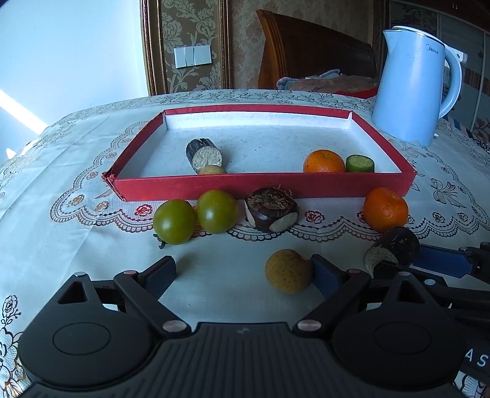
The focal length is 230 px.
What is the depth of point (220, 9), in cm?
74.6
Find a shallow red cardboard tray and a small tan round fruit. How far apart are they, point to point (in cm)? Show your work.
Shallow red cardboard tray: pixel (263, 185), depth ≈ 19.6 cm
Small tan round fruit: pixel (288, 271), depth ≈ 12.9 cm
Gap across the image ≈ 5.6 cm
Depth gap = 19.6 − 12.9 = 6.7 cm
Straight-line distance = √(gap across the image² + depth gap²) = √(5.6² + 6.7²) = 8.7 cm
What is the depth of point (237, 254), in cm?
16.7
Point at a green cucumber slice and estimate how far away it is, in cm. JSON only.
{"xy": [360, 163], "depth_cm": 21.1}
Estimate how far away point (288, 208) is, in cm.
17.2
